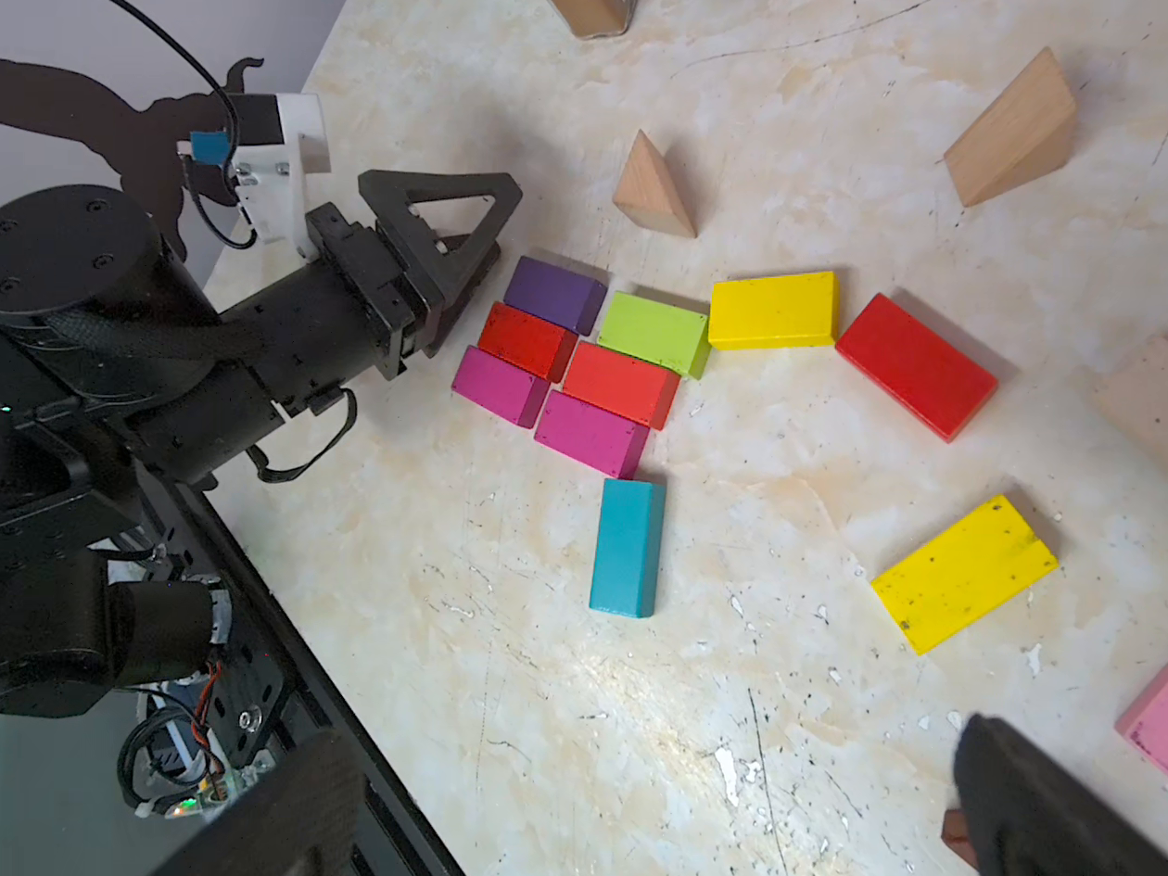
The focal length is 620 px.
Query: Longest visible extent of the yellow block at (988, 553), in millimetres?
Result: 60 millimetres.
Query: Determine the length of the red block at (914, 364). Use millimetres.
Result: 61 millimetres.
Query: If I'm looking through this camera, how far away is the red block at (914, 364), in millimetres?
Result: 265 millimetres.
